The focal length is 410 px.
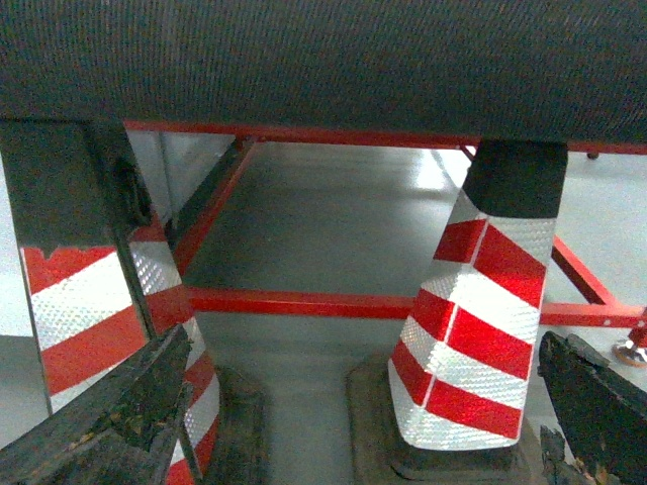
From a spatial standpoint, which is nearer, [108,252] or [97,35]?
[97,35]

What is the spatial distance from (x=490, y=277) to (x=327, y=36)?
49.5 centimetres

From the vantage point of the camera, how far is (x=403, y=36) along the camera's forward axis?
4.80 inches

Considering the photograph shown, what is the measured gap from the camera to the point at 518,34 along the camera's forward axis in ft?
0.404

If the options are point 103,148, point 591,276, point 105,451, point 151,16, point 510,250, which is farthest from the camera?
point 591,276

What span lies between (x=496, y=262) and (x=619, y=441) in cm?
50.1

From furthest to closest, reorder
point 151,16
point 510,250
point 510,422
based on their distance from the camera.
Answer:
point 510,422 → point 510,250 → point 151,16

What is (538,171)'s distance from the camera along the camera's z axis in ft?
1.649

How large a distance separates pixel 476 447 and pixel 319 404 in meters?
0.322

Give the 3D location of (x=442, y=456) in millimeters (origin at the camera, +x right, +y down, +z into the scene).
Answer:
(189, 354, 703)

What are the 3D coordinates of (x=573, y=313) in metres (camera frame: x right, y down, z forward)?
(0.552, 0.142, 0.933)

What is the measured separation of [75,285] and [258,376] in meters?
0.535

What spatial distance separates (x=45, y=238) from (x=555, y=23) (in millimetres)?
481

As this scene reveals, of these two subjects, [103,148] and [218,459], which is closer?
[103,148]

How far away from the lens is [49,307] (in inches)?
18.08

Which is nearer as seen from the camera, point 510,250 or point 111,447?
point 111,447

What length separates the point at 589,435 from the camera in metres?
0.083

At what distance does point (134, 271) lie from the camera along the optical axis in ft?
1.506

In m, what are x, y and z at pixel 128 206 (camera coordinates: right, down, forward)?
(-0.229, -0.051, 0.456)

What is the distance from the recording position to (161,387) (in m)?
0.087

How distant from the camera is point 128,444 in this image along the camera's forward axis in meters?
0.072

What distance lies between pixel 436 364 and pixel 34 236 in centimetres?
54.2

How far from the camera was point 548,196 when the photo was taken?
516 mm
